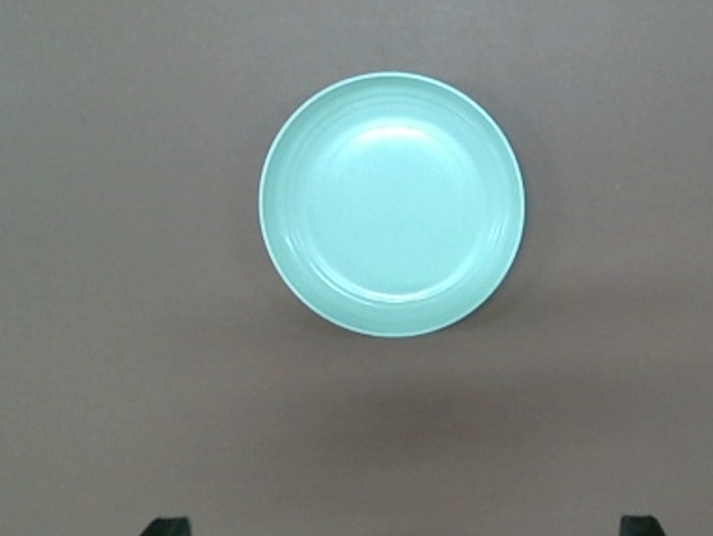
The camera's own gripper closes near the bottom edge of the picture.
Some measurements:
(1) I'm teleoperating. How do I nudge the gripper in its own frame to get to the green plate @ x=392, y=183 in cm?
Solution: 3.7 to the left; 8.4 up; 39.7 forward
